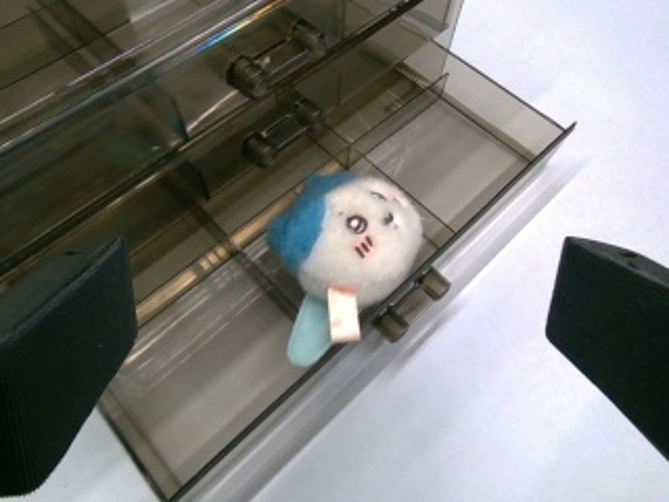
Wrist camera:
camera range to the point at (350, 369)	183 millimeters.
lens-to-point at (5, 139) distance	103 millimeters.
camera range to the point at (264, 30)	138 millimeters.
